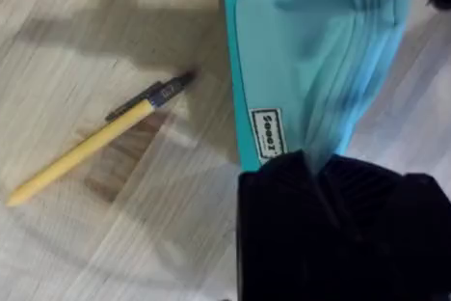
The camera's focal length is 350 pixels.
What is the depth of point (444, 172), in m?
0.294
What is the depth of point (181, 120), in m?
0.246
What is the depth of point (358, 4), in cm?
15.5
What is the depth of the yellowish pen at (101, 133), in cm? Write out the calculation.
Physical size ≈ 14.5 cm
Edges: (7, 199), (189, 72)
Apparent size = sqrt((189 - 7)^2 + (199 - 72)^2) = 222 px
Depth = focal length * physical size / apparent size = 350 * 14.5 / 222 = 22.9 cm
